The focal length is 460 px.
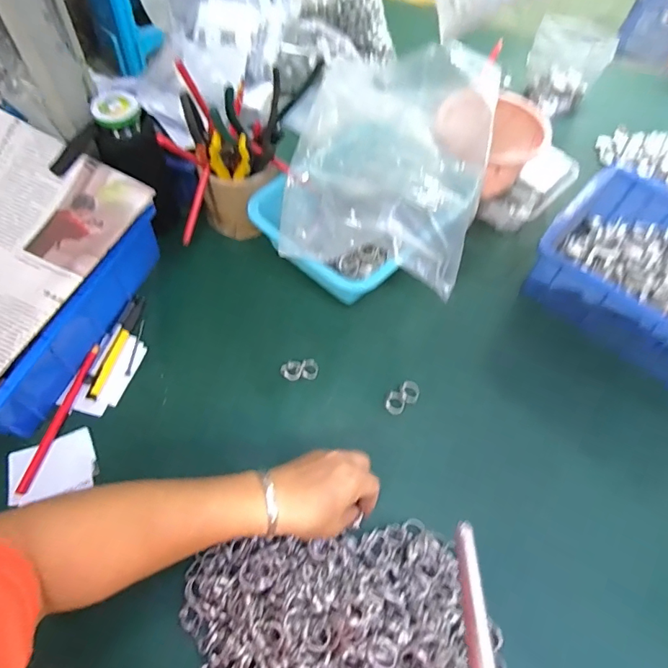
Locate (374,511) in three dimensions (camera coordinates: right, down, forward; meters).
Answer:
(0.038, 0.174, 0.445)

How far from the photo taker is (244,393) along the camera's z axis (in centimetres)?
49.8

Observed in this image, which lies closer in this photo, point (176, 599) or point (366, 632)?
point (366, 632)

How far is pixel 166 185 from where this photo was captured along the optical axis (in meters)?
0.56

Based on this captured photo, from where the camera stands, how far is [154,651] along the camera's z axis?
368mm

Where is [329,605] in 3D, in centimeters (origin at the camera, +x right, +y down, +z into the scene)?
(-0.4, 21.6, 35.9)

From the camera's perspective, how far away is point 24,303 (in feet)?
1.37

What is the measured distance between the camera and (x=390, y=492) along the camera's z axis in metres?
0.46

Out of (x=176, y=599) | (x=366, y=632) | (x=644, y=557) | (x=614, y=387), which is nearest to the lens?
(x=366, y=632)

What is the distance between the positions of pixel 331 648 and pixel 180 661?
127mm

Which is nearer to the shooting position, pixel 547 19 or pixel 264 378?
pixel 264 378

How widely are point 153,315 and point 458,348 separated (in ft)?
1.21

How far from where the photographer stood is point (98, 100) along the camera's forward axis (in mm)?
469

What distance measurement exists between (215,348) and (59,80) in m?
0.31

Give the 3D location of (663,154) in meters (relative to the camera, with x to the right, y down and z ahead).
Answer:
(0.502, -0.274, 0.728)

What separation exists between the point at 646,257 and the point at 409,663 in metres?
0.51

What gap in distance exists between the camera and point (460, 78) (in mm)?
566

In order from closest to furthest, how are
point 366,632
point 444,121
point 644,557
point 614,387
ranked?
1. point 366,632
2. point 644,557
3. point 614,387
4. point 444,121

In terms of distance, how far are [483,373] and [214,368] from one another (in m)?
0.31

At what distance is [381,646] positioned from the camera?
0.35 metres

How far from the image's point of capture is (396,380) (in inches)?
20.19

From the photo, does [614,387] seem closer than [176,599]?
No

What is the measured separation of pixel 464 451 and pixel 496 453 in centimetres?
3.7
